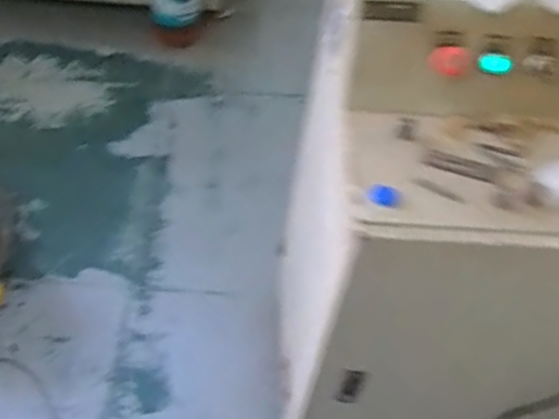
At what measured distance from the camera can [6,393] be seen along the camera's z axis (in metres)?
1.532

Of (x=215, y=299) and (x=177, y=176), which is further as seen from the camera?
(x=177, y=176)

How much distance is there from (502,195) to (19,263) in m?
1.465

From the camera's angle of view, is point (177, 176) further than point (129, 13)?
No

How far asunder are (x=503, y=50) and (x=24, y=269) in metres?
1.461

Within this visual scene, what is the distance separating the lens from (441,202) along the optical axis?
81.6 cm

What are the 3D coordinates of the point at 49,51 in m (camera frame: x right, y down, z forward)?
(-0.941, -0.646, 2.375)

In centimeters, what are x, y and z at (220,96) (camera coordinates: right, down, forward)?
(-23.6, -44.4, 234.3)

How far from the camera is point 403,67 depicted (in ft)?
2.925

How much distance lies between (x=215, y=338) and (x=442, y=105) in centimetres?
104.0

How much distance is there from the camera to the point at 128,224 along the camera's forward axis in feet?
6.372

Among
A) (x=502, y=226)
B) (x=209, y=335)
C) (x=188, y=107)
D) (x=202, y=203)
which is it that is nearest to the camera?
(x=502, y=226)

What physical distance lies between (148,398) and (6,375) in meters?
0.378

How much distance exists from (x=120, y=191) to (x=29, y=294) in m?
0.480

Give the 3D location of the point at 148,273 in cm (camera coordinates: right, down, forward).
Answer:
(-39.2, 18.9, 180.4)

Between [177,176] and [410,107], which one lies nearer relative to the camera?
[410,107]

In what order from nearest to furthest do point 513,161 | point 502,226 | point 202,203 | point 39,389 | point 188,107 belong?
1. point 502,226
2. point 513,161
3. point 39,389
4. point 202,203
5. point 188,107

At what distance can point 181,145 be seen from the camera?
2195 mm

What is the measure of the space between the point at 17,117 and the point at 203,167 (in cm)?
73.7

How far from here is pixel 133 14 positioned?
2.512m

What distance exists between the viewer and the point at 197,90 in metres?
2.334

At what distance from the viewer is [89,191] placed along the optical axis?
6.597ft

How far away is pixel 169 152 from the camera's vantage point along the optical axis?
215.7 centimetres
